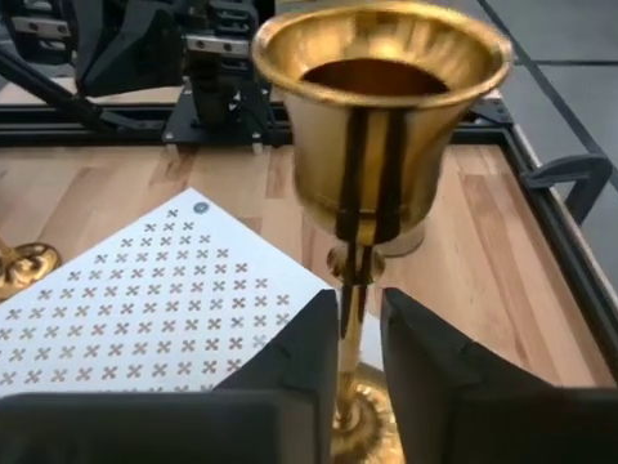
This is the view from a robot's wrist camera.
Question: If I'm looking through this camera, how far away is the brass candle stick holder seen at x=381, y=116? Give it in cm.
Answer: Its depth is about 5.9 cm.

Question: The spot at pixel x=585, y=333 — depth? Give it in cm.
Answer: Maybe 34.9 cm.

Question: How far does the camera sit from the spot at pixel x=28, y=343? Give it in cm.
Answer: 20.4 cm or so.

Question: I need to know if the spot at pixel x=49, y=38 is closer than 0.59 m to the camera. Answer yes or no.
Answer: Yes

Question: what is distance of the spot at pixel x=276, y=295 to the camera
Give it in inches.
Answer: It's 8.7 in away.

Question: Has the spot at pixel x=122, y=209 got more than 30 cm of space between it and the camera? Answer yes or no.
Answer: Yes

